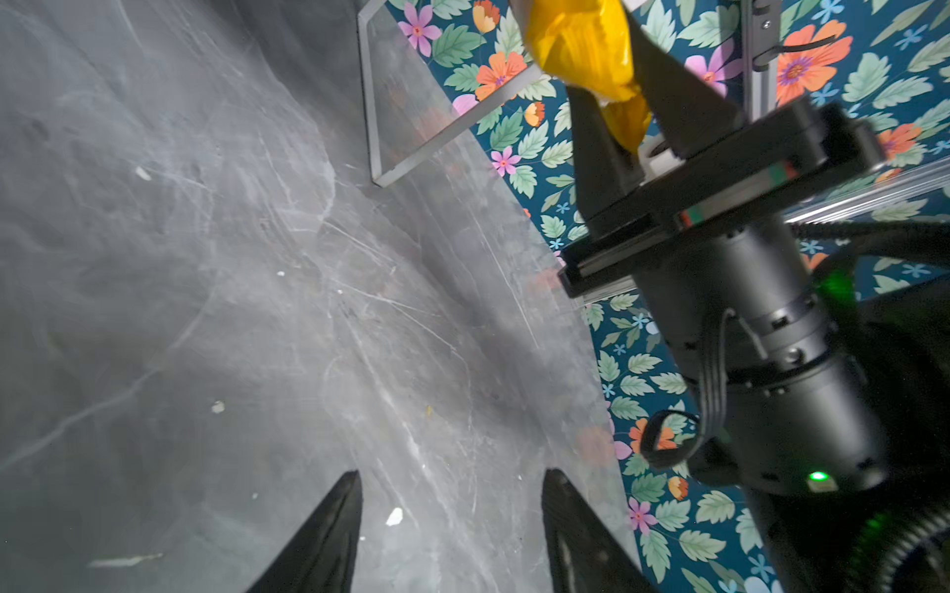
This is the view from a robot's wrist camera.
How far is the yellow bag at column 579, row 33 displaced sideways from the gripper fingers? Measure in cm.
right by 4.2 cm
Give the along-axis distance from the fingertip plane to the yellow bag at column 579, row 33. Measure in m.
0.071 m
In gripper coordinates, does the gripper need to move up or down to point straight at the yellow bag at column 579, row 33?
up
